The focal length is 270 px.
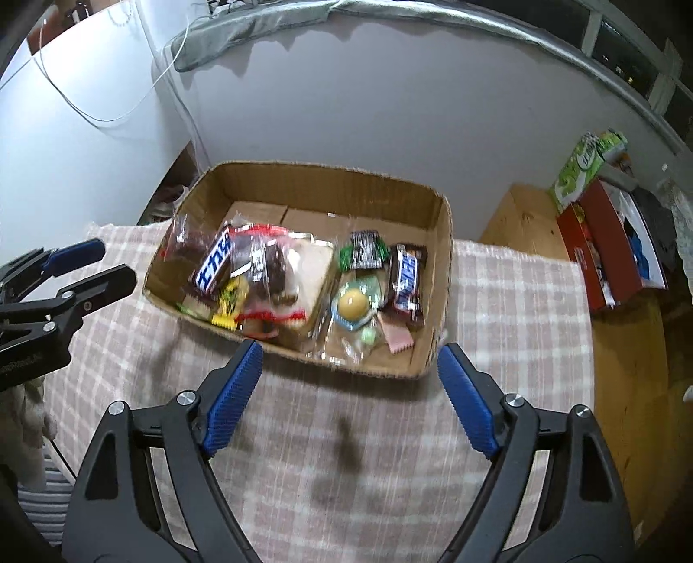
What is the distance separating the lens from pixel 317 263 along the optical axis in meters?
0.224

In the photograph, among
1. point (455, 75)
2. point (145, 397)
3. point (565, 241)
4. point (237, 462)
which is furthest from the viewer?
point (565, 241)

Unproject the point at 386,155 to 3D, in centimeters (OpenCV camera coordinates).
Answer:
(10.2, -31.2, 65.2)

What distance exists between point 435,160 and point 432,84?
22.3 cm

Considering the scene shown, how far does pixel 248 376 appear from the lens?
0.096 metres

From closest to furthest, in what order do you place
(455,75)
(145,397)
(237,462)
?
(237,462) < (145,397) < (455,75)

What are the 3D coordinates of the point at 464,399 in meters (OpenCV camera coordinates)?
(0.043, 0.047, 0.084)

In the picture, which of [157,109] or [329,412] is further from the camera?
[157,109]

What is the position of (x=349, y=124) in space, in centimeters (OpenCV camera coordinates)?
(0.5, -36.4, 57.6)

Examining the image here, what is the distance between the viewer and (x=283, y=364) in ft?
0.736

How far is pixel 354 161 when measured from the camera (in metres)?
0.683

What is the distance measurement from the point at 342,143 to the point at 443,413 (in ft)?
2.095

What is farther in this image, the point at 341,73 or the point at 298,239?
the point at 341,73

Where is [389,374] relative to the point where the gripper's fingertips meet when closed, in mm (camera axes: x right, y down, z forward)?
(25, 27, 30)

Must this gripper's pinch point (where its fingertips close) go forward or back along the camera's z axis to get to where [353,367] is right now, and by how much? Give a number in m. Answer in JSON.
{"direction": "forward", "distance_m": 0.031}

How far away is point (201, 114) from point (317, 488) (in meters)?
0.815

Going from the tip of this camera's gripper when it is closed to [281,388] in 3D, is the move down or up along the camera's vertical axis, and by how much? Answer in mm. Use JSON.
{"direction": "down", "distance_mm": 64}

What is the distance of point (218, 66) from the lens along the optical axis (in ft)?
1.400

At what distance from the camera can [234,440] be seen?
19.1 centimetres

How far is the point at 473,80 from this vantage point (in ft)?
1.354

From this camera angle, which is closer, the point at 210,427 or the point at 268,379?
the point at 210,427

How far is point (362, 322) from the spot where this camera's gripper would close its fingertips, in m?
0.093

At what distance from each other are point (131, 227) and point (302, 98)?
0.458 m

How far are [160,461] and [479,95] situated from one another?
812mm

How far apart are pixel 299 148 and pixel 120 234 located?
50.5 cm

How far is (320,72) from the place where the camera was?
0.455 metres

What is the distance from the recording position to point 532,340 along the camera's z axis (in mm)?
218
